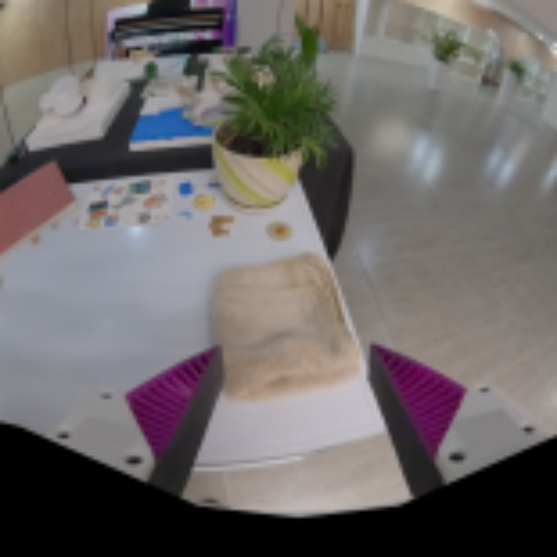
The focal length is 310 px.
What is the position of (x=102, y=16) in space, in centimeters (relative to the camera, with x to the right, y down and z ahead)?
(-309.7, -412.0, 311.0)

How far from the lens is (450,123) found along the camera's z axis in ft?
10.103

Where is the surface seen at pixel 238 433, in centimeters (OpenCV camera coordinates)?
(-5.5, 20.9, 38.4)

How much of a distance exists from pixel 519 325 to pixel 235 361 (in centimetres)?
183.1

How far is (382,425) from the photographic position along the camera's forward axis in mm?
398

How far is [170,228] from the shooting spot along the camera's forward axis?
0.586m

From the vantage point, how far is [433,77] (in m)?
3.759

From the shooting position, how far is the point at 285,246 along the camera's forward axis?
0.585 meters

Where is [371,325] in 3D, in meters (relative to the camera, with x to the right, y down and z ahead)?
(0.442, 0.233, 1.457)

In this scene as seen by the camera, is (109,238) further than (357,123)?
No

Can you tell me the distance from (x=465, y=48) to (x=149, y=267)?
7006 mm

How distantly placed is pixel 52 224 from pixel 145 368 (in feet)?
1.360

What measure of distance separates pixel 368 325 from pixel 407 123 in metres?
2.531

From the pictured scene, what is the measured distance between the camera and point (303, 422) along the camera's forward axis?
1.312 ft

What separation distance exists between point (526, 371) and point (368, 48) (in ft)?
18.457

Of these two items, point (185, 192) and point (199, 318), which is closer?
point (199, 318)

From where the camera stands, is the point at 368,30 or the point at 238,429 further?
the point at 368,30

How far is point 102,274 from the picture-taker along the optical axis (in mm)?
504

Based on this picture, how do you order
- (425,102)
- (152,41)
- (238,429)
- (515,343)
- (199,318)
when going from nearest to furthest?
(238,429) → (199,318) → (515,343) → (152,41) → (425,102)

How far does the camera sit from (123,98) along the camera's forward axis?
3.243ft

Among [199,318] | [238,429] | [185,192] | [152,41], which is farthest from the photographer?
[152,41]

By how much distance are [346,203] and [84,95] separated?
103.4cm

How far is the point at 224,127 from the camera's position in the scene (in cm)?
56.0
